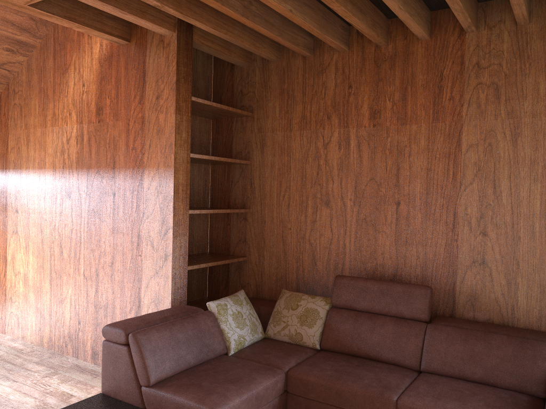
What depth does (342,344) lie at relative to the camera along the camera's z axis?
2.91m

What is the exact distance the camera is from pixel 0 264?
4132 millimetres

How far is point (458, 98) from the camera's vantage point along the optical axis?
114 inches

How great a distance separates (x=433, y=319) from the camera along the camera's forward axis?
2835mm

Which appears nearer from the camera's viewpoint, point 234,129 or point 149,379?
point 149,379

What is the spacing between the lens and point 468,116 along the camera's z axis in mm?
2873

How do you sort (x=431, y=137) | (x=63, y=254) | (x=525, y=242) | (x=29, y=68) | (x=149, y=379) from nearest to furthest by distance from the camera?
(x=149, y=379)
(x=525, y=242)
(x=431, y=137)
(x=63, y=254)
(x=29, y=68)

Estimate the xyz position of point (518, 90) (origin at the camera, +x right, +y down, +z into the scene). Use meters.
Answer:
(1.37, -0.67, 2.73)

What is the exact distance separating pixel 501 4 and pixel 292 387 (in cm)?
252

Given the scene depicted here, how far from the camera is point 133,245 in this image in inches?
127

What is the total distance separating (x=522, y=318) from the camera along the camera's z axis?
2.73 meters

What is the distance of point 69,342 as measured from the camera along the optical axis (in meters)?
3.62

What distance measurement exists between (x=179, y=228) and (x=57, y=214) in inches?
48.7

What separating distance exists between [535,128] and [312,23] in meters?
1.43

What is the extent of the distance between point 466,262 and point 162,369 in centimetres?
186

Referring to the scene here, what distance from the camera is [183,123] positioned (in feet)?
10.1

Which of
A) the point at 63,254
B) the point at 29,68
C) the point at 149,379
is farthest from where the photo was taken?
the point at 29,68

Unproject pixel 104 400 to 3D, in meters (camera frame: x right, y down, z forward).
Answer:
(-0.92, 1.00, 2.46)

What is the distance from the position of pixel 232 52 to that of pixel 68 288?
2183 mm

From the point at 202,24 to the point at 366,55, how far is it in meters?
1.12

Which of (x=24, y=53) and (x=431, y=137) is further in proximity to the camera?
(x=24, y=53)

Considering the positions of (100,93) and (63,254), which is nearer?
(100,93)

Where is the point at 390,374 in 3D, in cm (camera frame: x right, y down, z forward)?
(60, 91, 258)
